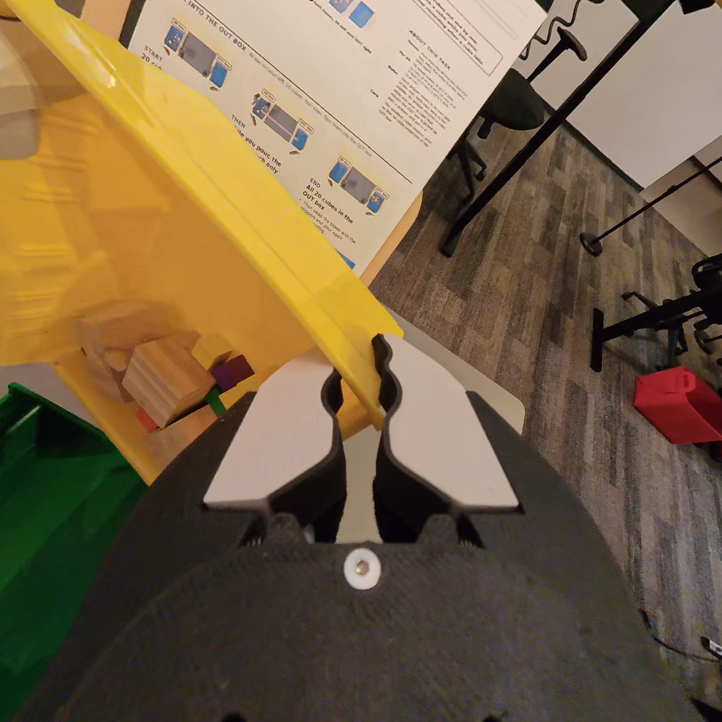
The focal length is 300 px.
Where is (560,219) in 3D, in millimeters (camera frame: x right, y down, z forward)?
(1710, -1217, 2597)

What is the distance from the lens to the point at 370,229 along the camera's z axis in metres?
0.308

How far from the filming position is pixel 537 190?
2.621m

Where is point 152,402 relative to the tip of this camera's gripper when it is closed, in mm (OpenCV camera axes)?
(-160, 41, 87)

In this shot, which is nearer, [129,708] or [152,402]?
[129,708]

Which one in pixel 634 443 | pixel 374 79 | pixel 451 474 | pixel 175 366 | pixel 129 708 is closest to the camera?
pixel 129 708

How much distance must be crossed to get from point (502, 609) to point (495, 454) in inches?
1.34

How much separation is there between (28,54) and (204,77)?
0.213 metres

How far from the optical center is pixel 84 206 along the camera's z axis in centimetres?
17.9

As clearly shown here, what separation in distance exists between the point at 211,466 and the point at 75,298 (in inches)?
9.22

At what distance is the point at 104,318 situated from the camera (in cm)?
22.1

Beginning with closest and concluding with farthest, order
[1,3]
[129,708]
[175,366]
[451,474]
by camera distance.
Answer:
[129,708], [451,474], [1,3], [175,366]

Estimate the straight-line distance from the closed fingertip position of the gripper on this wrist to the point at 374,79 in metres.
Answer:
0.283

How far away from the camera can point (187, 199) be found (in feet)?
0.656

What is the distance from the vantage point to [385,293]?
155.9cm

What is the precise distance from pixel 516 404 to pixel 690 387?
6.770ft

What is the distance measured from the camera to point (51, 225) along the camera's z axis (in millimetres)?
175

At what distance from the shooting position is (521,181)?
2559 mm

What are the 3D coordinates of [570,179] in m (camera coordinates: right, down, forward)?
(2.044, -1.772, 2.959)

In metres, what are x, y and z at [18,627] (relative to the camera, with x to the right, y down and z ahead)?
(-0.343, 0.267, 0.304)

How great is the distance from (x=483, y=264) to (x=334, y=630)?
2175mm

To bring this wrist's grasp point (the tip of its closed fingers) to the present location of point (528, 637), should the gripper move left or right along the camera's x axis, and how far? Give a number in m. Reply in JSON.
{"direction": "right", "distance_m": 0.023}

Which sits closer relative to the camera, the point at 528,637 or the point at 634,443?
the point at 528,637

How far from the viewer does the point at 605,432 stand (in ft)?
6.079

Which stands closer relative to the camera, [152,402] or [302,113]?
[152,402]

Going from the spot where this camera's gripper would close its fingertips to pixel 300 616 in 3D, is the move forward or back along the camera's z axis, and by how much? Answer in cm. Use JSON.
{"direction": "back", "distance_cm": 10.0}

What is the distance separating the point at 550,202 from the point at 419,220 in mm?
1565
